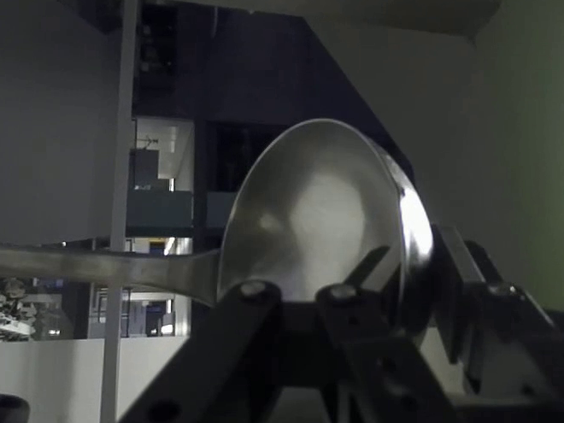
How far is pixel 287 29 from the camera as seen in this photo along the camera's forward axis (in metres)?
4.022

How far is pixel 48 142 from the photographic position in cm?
214.7

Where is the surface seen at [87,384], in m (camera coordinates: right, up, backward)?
(-0.647, -0.579, -2.024)

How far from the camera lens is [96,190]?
2.138 meters

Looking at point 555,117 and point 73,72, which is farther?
point 555,117

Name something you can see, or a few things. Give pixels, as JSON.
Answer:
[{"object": "metal ladle", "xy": [320, 212]}]

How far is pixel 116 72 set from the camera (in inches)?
89.88

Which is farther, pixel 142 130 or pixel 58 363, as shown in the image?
pixel 142 130

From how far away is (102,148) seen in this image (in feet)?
7.156

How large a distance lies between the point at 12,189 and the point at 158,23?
2122 mm

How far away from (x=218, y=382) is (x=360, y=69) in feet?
10.718

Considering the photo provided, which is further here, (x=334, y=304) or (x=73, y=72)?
(x=73, y=72)

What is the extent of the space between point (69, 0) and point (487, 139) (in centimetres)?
215.2

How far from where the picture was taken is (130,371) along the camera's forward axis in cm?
211.4

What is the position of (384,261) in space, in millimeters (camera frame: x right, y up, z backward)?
(27, -13, -154)

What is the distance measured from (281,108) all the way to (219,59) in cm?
52.5

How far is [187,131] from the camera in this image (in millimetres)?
3710

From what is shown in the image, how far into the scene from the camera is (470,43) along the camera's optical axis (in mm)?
3273
